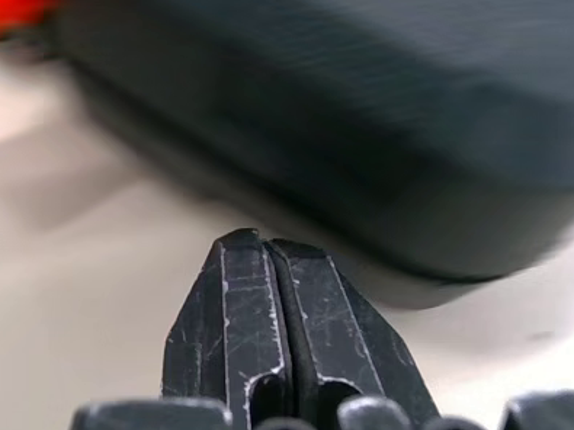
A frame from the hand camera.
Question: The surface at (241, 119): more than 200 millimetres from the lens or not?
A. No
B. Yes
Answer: A

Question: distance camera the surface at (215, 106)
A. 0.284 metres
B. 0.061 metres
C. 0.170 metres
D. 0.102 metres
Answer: D

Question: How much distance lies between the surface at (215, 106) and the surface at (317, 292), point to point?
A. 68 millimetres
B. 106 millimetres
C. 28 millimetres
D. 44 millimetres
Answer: D

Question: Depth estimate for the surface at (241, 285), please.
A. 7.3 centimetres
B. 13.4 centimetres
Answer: A

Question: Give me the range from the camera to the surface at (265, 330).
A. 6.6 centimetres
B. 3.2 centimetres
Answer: A

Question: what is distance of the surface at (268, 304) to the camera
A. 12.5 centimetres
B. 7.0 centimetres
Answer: B

